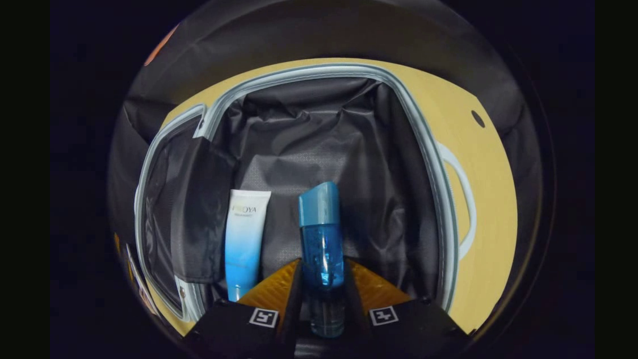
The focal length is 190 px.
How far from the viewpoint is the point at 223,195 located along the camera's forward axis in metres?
0.188

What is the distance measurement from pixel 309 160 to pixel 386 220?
0.369ft

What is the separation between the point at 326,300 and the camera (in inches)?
4.19

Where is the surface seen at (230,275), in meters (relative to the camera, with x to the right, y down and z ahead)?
(-0.093, 0.109, 0.153)

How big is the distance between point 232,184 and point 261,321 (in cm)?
17.9

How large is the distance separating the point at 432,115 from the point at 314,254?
0.991 ft

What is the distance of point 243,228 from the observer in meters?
0.181

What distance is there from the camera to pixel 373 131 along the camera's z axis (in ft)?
0.708

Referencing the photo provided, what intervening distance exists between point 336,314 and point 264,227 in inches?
4.76

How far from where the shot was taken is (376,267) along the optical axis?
156 millimetres

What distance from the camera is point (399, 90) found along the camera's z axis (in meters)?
0.164

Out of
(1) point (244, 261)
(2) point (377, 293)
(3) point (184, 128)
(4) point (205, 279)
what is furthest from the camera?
(3) point (184, 128)

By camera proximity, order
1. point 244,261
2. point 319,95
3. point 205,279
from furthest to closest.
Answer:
point 319,95 > point 244,261 > point 205,279

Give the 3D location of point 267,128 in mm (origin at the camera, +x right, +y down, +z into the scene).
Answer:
(-67, -79, 235)

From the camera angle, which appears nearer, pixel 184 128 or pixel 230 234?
pixel 230 234

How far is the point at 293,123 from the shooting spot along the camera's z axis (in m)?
0.232

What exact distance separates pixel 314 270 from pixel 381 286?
0.161 feet

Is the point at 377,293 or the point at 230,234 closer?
the point at 377,293

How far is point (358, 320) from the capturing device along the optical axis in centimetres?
5.9

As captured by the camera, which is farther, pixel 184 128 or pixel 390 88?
pixel 184 128

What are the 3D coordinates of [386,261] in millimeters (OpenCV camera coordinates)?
(67, 89, 159)

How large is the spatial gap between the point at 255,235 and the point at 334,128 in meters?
0.168

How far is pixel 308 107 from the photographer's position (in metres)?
0.226
